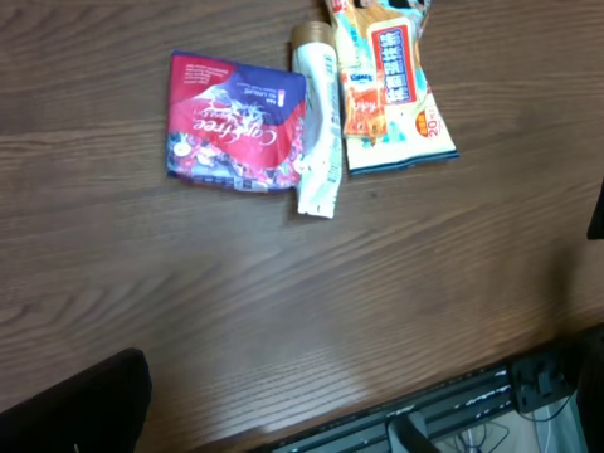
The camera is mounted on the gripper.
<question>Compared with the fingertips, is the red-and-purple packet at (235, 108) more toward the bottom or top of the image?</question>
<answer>top</answer>
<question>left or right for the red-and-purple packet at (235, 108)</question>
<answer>left</answer>
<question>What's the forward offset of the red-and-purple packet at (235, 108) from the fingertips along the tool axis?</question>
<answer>approximately 331 millimeters</answer>
